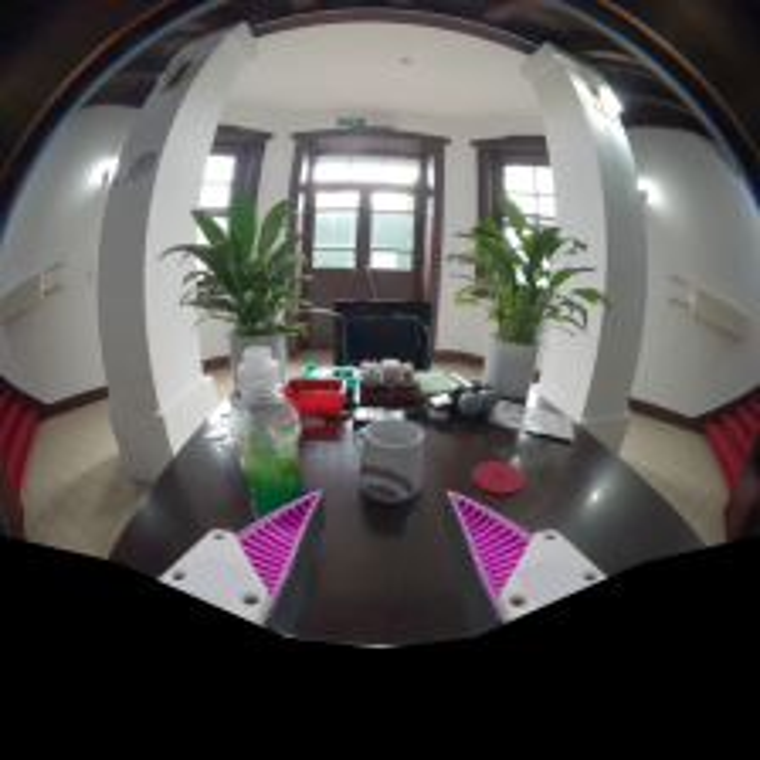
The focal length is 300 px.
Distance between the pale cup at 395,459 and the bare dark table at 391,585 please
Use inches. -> It comes to 6.4 inches.
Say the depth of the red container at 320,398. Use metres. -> It's roughly 0.622 metres from the lens.
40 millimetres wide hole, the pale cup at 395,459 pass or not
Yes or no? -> No.
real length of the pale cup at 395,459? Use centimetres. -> close to 12.0 centimetres
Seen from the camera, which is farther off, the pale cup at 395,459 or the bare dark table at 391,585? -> The pale cup, by depth.
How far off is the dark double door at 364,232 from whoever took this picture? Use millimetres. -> Roughly 3605 millimetres.
